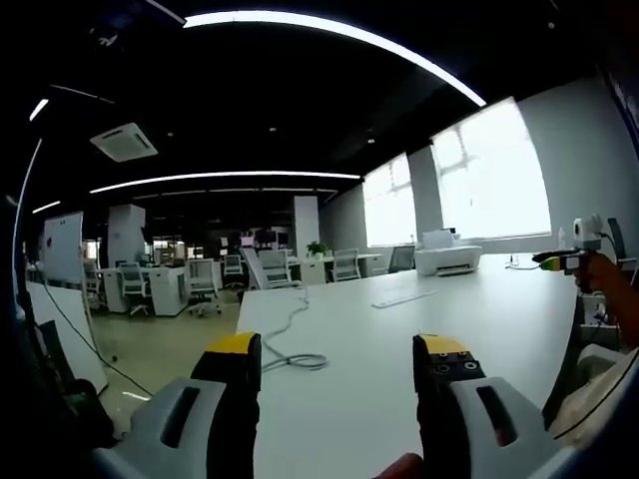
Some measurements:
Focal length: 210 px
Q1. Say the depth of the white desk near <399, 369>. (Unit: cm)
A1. Maybe 28.6 cm.

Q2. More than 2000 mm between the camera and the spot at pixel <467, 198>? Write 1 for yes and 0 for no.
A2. 1

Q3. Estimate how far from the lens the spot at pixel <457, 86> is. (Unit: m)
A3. Approximately 1.547 m.

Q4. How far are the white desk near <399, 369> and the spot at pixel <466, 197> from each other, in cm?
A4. I'd say 307.4 cm.

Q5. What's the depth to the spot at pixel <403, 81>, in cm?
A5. Somewhere near 190.5 cm.

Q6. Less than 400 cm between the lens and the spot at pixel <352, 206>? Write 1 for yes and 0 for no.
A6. 0

